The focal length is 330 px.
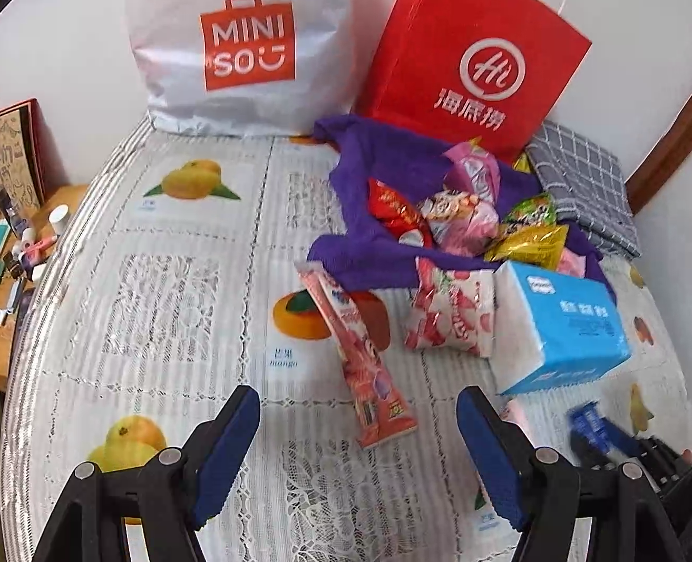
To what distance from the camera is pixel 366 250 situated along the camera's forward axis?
0.22 meters

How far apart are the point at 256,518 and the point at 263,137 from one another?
35.9cm

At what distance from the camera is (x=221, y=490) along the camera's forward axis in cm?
7.0

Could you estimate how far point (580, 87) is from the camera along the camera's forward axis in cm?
38.8

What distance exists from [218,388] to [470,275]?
19.8 centimetres

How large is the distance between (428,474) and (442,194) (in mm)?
216

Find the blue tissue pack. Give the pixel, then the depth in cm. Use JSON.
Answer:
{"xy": [565, 330], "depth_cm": 19.6}

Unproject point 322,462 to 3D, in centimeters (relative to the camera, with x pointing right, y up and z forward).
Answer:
(-1.4, -10.1, 16.1)

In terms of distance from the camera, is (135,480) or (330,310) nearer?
(135,480)

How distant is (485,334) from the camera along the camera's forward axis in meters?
0.23

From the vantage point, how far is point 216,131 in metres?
0.32

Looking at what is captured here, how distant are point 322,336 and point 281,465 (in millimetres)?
87

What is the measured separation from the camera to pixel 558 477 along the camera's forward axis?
55 mm

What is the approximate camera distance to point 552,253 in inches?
10.99

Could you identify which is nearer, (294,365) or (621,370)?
(294,365)

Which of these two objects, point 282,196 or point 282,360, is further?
point 282,196

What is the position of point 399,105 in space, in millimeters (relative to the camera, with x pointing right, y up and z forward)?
(62, 213, 346)

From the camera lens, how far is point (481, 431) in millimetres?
87
